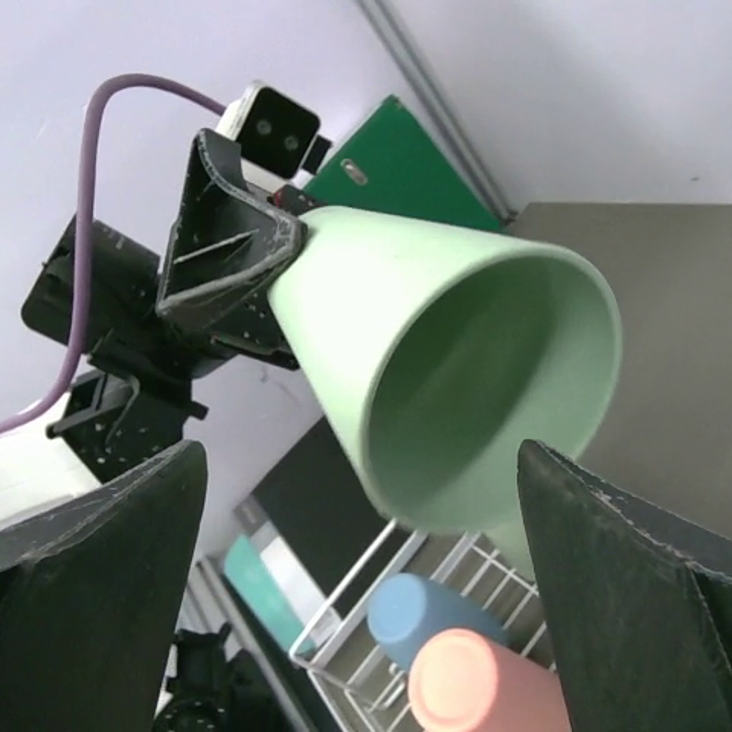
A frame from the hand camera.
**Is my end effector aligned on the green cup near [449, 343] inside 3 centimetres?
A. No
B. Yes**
A

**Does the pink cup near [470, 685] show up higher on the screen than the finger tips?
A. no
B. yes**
A

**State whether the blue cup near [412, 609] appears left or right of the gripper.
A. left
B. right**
B

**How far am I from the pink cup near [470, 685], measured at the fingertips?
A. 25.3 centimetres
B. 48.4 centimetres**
A

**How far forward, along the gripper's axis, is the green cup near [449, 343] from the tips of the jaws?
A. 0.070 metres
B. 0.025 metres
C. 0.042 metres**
A

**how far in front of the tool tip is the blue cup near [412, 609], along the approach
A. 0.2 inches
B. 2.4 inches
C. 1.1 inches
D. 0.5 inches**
B

